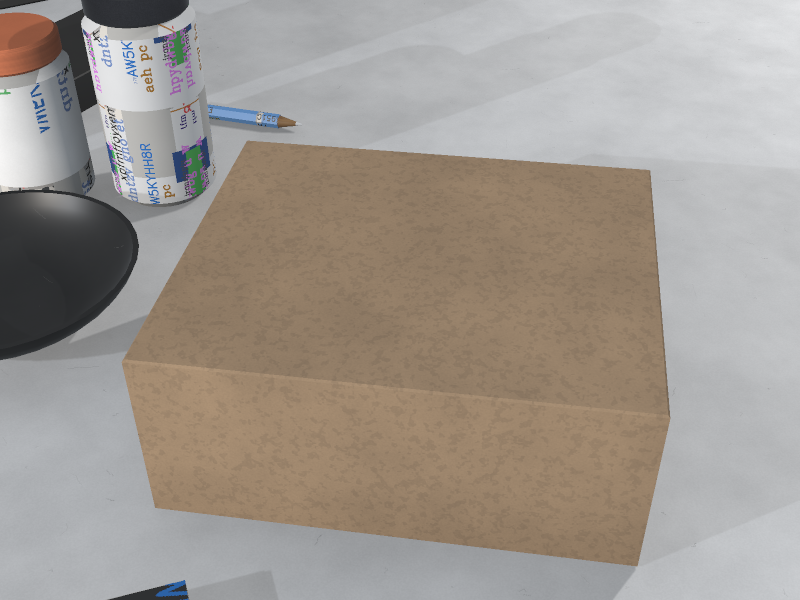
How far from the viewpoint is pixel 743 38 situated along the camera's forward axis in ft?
2.62

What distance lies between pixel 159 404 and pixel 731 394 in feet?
0.87

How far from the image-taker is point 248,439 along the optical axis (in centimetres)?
38.5

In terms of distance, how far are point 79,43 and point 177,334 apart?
432 mm

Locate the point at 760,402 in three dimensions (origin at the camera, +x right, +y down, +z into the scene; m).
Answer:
(0.168, 0.048, 0.469)

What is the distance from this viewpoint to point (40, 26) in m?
0.56

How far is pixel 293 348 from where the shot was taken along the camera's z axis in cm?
37.5

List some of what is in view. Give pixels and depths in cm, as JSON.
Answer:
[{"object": "pencil", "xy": [249, 117], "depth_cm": 68.3}]

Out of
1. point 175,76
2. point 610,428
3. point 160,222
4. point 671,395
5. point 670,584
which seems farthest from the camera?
point 160,222

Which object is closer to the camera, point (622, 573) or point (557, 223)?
point (622, 573)

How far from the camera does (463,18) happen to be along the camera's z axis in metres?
0.83

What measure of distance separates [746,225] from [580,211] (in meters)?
0.18

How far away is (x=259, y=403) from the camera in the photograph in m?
0.37

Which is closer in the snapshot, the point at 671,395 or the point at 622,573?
the point at 622,573

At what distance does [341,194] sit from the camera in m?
0.46

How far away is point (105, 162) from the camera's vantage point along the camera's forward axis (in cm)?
64.8

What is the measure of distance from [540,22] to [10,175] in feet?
1.48

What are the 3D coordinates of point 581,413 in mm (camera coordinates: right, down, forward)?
(63, 40, 351)
